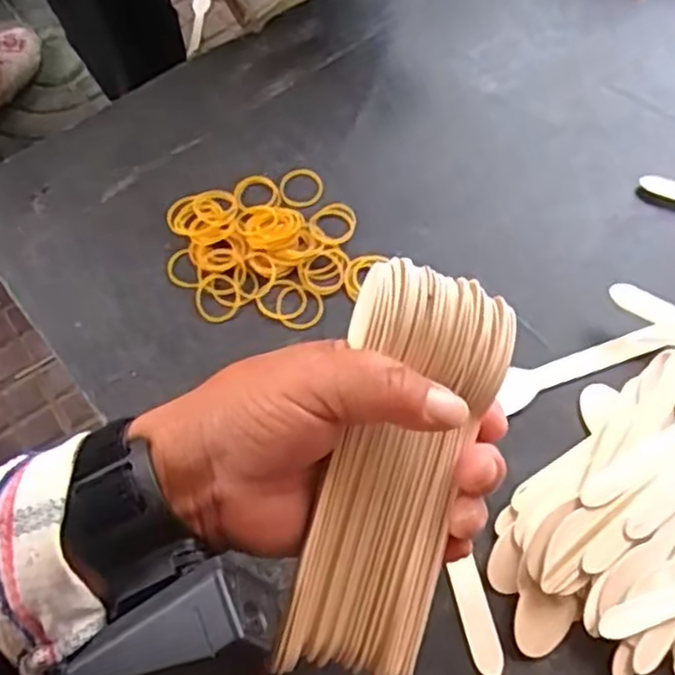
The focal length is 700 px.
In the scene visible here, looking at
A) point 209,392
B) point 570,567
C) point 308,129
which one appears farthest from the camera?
point 308,129

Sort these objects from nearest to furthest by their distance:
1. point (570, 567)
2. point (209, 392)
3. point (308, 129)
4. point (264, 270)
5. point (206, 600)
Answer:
1. point (206, 600)
2. point (209, 392)
3. point (570, 567)
4. point (264, 270)
5. point (308, 129)

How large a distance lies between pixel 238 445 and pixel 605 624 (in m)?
0.211

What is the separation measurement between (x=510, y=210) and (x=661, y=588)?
24.5cm

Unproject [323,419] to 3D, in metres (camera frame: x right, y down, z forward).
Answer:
(-0.005, 0.028, 0.242)

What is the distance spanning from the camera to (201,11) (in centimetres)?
122.6

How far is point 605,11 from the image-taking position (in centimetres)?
55.5

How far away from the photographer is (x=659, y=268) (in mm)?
445

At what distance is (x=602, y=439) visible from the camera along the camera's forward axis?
37.2cm

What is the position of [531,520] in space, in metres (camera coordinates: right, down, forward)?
(0.101, 0.095, 0.360)

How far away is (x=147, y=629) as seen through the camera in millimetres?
236

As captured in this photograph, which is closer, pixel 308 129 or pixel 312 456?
pixel 312 456

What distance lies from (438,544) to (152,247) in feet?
0.933

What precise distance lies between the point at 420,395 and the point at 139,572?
0.120 meters

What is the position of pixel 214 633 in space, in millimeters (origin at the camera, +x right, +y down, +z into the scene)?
(-40, 96, 225)

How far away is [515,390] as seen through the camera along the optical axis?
404 mm

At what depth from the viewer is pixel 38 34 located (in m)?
1.136

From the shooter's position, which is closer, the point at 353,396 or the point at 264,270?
the point at 353,396

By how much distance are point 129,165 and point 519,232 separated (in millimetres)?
266

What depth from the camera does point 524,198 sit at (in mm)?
467

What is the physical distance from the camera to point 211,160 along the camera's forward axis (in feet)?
1.622

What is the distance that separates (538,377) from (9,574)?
292 millimetres

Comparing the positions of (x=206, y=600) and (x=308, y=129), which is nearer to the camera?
(x=206, y=600)
